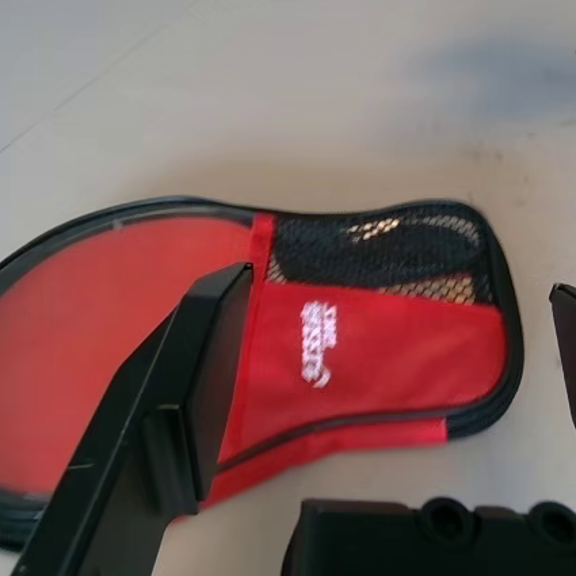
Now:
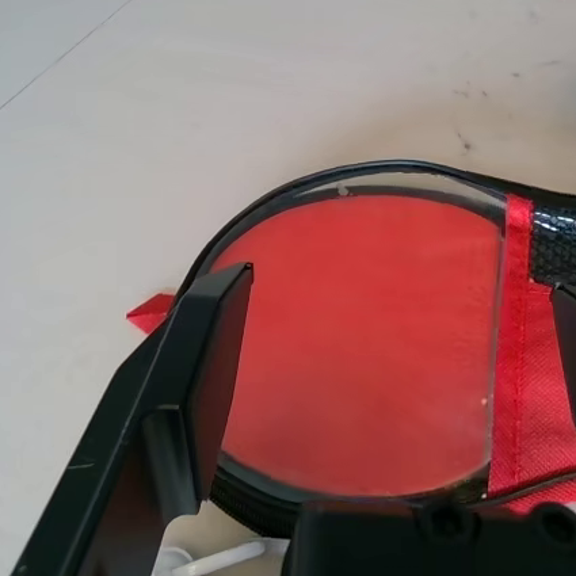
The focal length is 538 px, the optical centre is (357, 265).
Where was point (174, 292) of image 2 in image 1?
hidden
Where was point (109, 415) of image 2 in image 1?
on the gripper
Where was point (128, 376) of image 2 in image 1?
on the gripper
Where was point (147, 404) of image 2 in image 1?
on the gripper
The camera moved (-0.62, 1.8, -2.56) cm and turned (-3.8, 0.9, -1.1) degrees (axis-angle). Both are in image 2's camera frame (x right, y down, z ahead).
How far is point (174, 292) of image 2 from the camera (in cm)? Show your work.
Match in image 1: hidden, so can't triangulate
Estimated depth ≈ 29.1 cm
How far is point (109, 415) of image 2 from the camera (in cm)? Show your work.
Match in image 1: it moves with the camera, so can't triangulate
Estimated depth ≈ 7.6 cm
